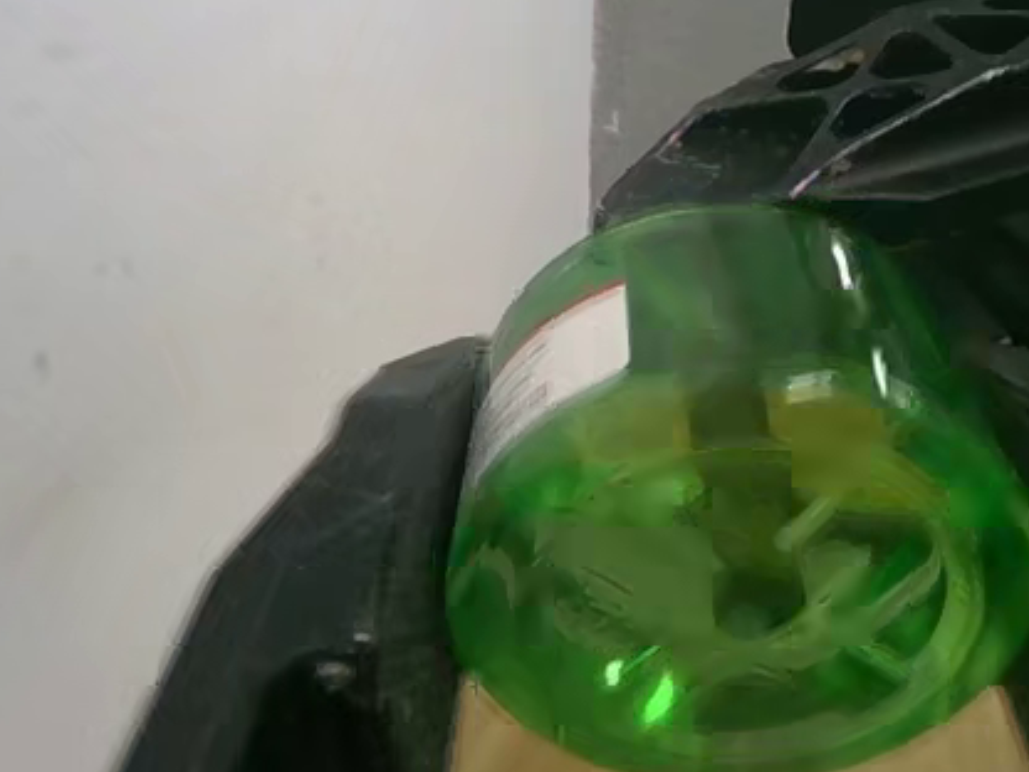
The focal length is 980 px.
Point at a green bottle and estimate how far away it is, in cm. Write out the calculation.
Location: (750, 555)
Endpoints: (463, 493), (1022, 493)
Span in pixels = 1022 − 463 = 559 px
Actual span ≈ 4.0 cm
Depth = focal length × actual span / span in pixels = 980 × 4.0 / 559 = 7.0 cm
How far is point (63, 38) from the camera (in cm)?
24.5
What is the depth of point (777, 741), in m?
0.08
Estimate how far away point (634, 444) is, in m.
0.07
